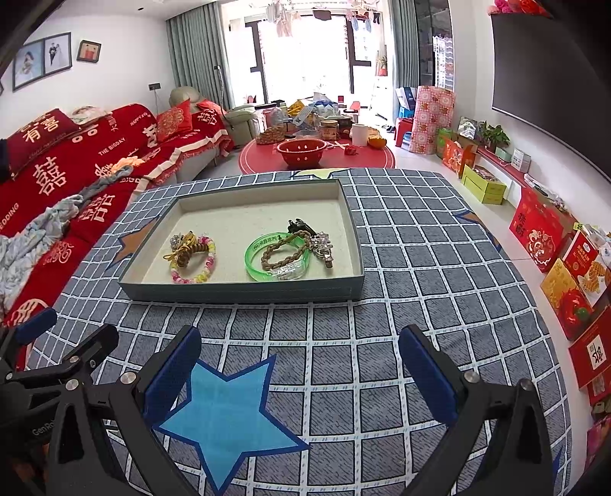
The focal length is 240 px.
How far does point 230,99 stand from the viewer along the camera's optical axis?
101.84 inches

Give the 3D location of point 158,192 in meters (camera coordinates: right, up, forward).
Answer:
(-0.353, 0.171, 0.497)

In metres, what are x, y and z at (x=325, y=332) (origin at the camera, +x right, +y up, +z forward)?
(0.024, -0.065, 0.205)

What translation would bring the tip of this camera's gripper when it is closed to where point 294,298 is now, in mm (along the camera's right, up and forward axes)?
(-6, 0, 99)

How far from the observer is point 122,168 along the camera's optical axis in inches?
41.23

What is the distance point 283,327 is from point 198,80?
3597 millimetres

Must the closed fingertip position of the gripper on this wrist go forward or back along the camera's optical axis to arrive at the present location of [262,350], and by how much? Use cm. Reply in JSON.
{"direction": "forward", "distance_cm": 6.9}

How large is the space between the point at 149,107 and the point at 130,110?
0.639 metres

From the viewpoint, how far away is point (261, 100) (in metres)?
3.845

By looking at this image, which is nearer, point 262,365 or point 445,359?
point 445,359

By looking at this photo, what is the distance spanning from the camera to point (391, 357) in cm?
18.0

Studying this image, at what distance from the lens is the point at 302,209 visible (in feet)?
1.165

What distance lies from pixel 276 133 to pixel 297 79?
12.256 feet

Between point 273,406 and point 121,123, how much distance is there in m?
2.278

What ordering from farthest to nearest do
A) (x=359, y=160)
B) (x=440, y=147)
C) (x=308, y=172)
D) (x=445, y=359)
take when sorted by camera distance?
1. (x=440, y=147)
2. (x=359, y=160)
3. (x=308, y=172)
4. (x=445, y=359)

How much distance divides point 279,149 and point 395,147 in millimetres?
2036

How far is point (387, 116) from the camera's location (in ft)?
10.675

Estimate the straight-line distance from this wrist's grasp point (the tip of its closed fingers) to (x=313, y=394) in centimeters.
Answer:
7.9

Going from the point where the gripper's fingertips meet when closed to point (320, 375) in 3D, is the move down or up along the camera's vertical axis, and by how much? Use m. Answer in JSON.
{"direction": "down", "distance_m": 0.058}

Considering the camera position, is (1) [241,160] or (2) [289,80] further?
(2) [289,80]

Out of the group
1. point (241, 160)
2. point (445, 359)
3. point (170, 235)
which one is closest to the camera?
point (445, 359)

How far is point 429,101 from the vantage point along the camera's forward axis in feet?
5.522

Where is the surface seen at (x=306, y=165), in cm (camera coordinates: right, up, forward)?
(2.4, 33.0, 76.3)

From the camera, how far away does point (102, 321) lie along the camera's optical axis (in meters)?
0.226

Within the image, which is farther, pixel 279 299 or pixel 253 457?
pixel 279 299

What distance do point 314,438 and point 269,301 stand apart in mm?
138

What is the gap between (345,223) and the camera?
310 millimetres
